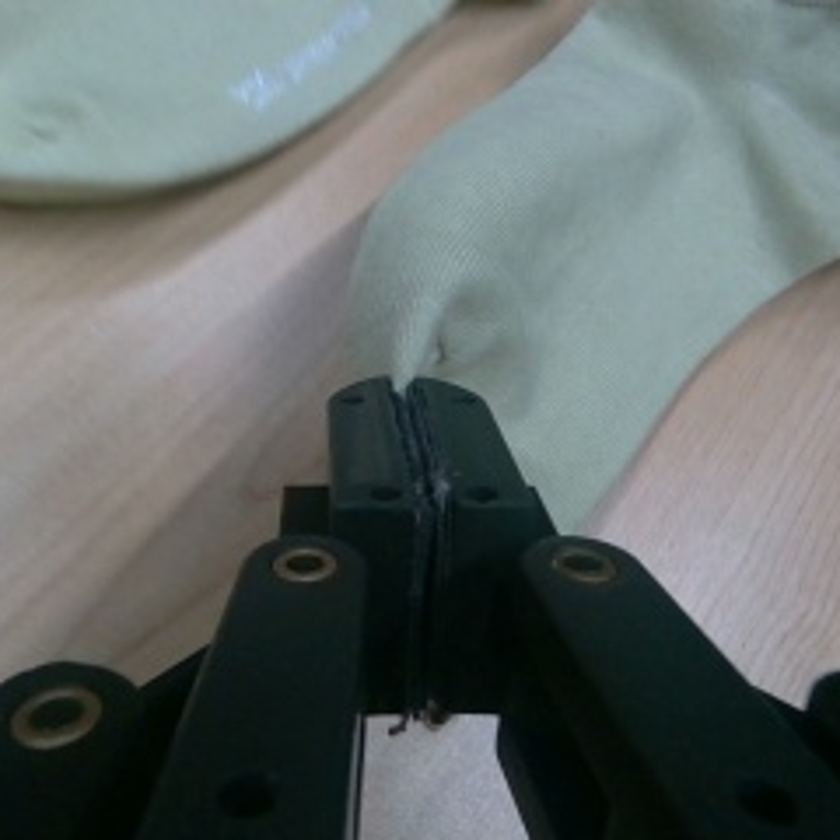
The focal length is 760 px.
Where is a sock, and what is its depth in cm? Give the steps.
Location: (719, 148)
Edge pixels: (545, 61), (759, 307)
Apparent size = √((759 - 545)² + (307 - 61)²) = 326 px
True size ≈ 7.6 cm
Depth = focal length × true size / apparent size = 760 × 7.6 / 326 = 17.7 cm
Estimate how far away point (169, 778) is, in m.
0.051
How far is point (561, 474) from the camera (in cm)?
14.5
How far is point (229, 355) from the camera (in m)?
0.152
